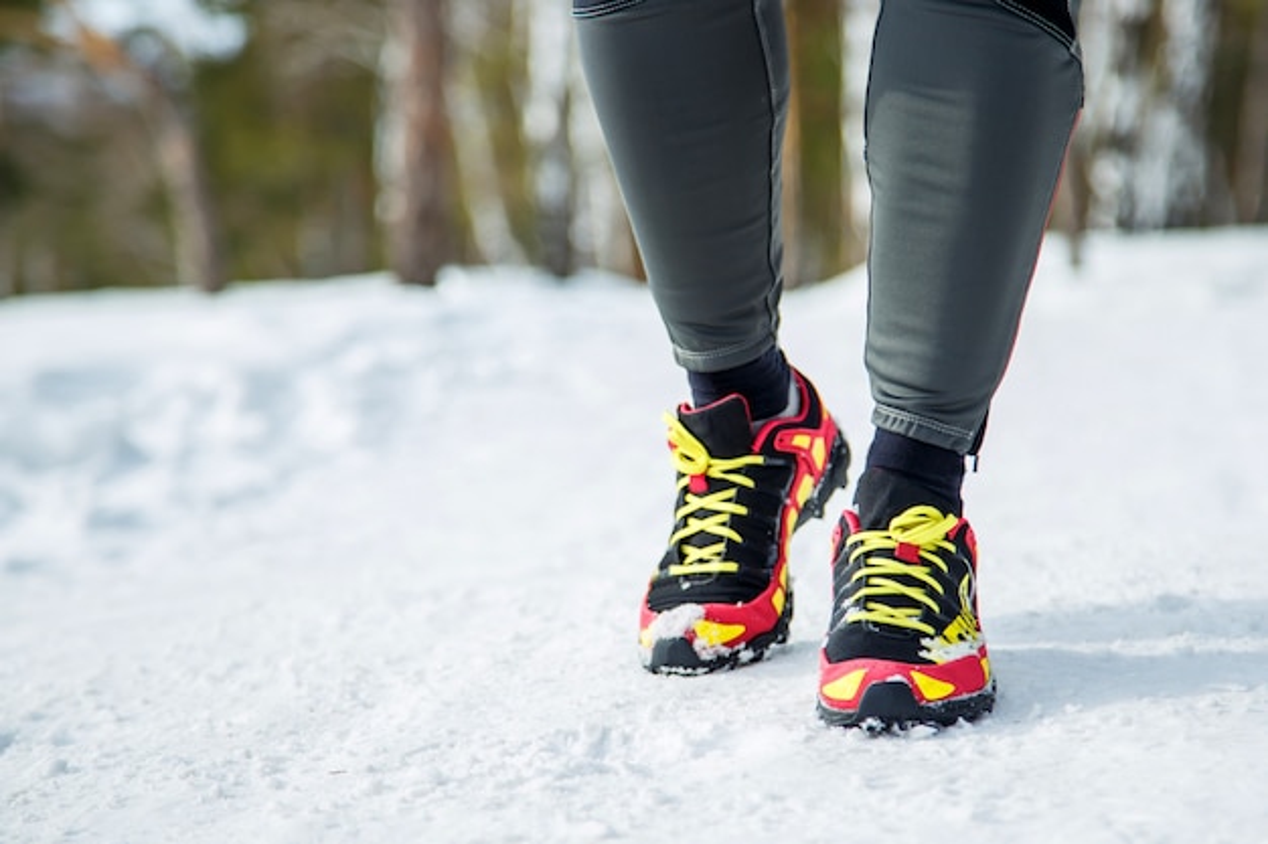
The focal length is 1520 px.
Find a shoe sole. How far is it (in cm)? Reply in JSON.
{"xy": [778, 634], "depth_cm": 98.1}
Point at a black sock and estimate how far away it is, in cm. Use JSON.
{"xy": [748, 385], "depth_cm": 100.5}
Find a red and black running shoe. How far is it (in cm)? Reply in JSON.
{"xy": [736, 529], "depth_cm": 97.3}
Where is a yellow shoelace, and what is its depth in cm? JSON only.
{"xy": [705, 502], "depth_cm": 98.2}
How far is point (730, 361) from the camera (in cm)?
98.9
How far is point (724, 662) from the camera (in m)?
0.950
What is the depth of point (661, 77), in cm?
91.7
